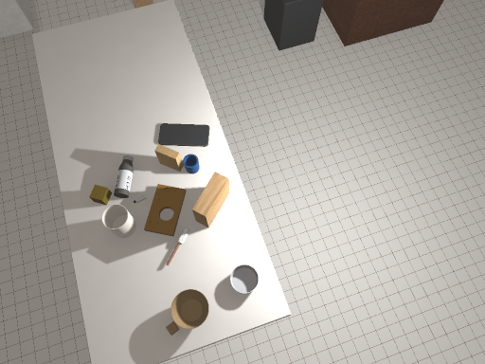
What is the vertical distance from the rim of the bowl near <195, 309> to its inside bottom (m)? 0.040 m
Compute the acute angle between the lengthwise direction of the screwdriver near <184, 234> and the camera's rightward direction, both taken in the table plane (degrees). 64°
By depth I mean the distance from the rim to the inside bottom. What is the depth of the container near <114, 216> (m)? 0.089 m
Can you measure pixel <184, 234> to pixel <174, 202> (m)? 0.103 m
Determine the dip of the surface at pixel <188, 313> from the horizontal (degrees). 0°
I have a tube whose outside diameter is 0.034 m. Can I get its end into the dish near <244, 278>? Yes
